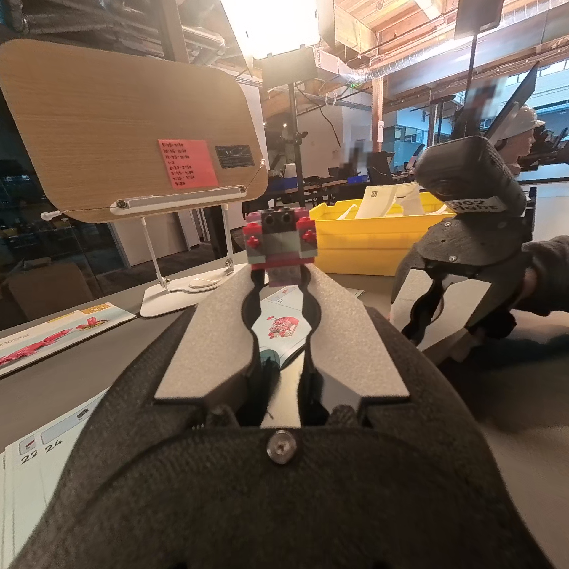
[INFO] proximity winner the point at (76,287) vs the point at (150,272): The point at (76,287)
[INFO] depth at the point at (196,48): 9.5 feet
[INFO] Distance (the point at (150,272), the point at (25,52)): 10.6 feet
